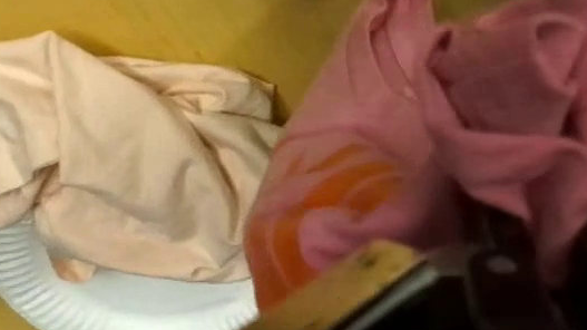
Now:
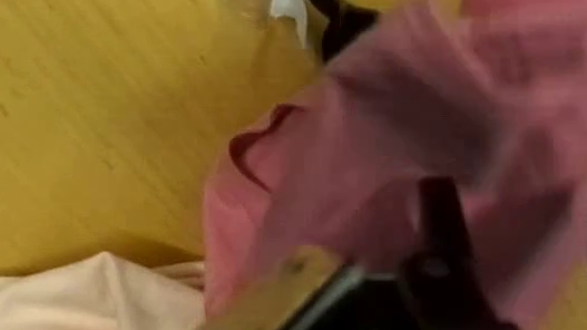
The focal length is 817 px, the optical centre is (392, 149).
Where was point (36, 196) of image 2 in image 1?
out of view
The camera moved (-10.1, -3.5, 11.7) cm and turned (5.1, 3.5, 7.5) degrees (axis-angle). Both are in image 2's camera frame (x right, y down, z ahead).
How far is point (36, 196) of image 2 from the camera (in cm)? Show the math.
Same point in image 1: out of view, so can't triangulate
Depth by eye: about 31.3 cm
